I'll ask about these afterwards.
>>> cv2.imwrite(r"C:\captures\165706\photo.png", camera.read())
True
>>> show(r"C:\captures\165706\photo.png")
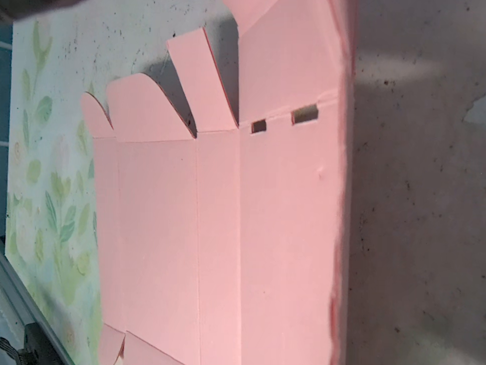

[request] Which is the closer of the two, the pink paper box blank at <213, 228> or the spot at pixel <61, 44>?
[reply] The pink paper box blank at <213, 228>.
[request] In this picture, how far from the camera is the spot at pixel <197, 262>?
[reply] ~21.3 centimeters.
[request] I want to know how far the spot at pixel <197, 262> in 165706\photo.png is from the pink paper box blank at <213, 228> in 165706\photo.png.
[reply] ~2.7 centimeters.
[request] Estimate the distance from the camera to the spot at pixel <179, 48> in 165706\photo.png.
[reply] ~22.2 centimeters.
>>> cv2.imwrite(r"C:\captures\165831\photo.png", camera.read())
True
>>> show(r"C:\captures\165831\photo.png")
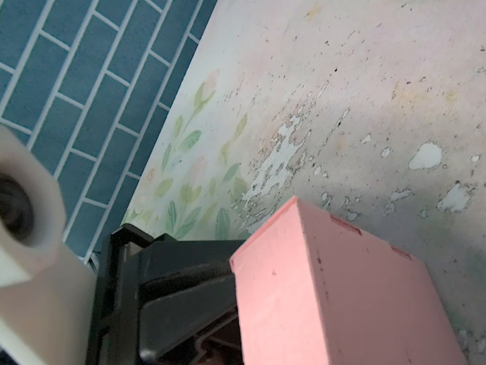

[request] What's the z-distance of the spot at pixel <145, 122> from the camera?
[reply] ~67.0 centimeters.
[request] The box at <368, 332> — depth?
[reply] ~10.0 centimeters.
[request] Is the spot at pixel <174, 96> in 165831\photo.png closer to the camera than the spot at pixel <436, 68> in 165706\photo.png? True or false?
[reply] False.
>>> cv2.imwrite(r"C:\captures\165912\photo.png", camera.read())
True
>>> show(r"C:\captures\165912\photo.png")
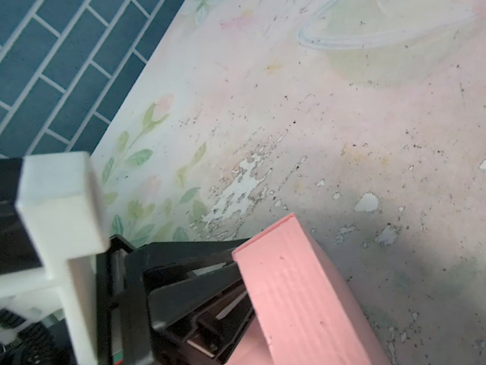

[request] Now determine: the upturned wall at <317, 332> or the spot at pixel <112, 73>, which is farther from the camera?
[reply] The spot at pixel <112, 73>.
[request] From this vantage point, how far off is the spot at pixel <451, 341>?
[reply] ~19.0 centimeters.
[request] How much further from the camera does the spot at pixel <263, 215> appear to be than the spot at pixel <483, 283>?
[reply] ~15.5 centimeters.
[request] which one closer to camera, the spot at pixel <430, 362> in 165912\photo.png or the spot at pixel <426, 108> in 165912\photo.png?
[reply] The spot at pixel <430, 362> in 165912\photo.png.
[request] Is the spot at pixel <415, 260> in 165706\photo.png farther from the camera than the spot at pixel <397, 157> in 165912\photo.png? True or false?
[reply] False.
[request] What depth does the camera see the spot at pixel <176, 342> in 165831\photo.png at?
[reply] ~12.7 centimeters.
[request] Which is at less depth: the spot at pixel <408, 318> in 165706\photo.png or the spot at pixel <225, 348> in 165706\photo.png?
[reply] The spot at pixel <408, 318> in 165706\photo.png.
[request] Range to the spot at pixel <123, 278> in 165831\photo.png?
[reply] ~16.2 centimeters.
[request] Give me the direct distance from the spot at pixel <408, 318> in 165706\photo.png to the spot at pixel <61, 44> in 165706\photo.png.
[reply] ~40.8 centimeters.
